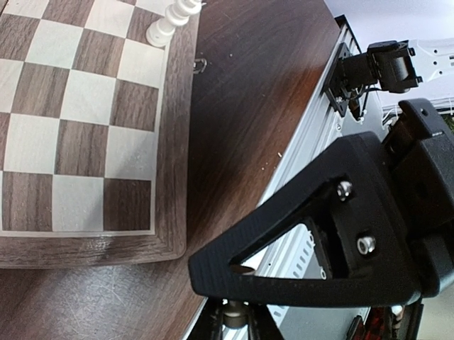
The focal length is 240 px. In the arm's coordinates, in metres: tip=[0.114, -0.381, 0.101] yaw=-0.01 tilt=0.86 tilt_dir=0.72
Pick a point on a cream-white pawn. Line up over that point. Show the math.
Cream-white pawn: pixel (161, 31)
Spot straight below the gripper: (236, 300)
Error right in the picture: about -0.024 m
Error up in the picture: about 0.151 m
Picture right, in the arm's axes = (cos(yaw), sin(yaw)) = (cos(-0.01), sin(-0.01)) = (1.000, -0.010)
Picture up, in the arm's axes = (-sin(yaw), cos(yaw)) = (0.010, 1.000)
Move = error right * picture right + error up * picture up = -0.024 * (1.000, -0.010) + 0.151 * (0.010, 1.000) = (-0.022, 0.151) m
Target = tip + move = (0.114, -0.381) + (-0.022, 0.151) = (0.092, -0.230) m
Distance to move = sqrt((-0.022)^2 + 0.151^2) = 0.153 m
Lined up before the move (within 0.02 m)? 0.153 >= 0.02, so no
